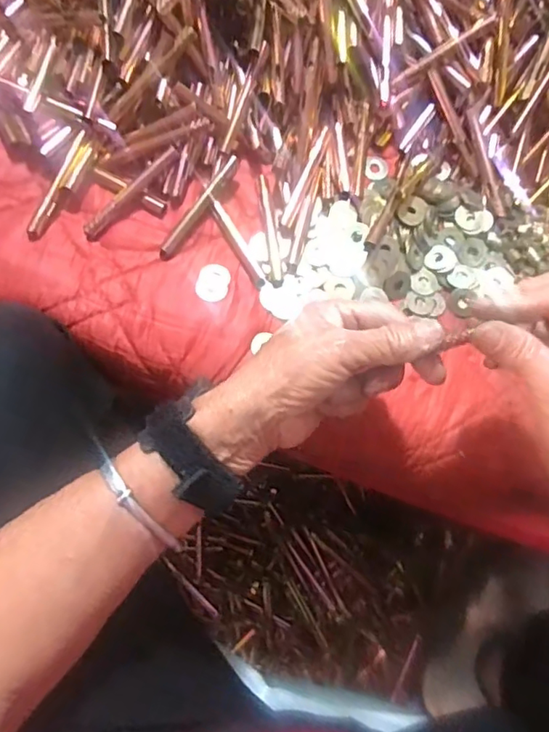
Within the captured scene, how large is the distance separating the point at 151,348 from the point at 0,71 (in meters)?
0.238

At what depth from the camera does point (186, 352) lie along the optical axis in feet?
1.304

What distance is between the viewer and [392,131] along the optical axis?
457 mm

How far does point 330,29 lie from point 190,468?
0.338 m

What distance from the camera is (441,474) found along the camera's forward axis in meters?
0.405

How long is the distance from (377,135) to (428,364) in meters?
0.234

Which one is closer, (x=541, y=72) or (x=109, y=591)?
(x=109, y=591)

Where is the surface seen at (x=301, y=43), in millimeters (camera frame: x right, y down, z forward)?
(21, -248, 423)

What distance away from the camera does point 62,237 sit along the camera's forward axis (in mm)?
410

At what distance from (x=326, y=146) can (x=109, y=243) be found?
0.608 ft

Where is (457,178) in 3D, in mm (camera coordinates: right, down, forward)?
(147, -152, 450)

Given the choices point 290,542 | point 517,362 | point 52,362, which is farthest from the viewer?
point 290,542

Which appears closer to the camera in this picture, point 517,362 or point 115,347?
point 517,362

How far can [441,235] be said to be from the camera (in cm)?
44.0

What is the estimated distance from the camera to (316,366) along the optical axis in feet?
0.975

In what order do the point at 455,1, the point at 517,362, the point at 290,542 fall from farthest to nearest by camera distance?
1. the point at 290,542
2. the point at 455,1
3. the point at 517,362

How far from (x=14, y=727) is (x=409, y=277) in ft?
1.238

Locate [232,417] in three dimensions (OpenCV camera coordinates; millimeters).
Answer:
(-22, 28, 300)

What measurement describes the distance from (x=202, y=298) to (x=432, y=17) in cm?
28.4

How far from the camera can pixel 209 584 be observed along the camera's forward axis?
722 millimetres

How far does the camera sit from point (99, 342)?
1.292 feet

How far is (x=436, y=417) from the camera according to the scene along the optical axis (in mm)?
403

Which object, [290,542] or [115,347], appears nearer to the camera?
[115,347]
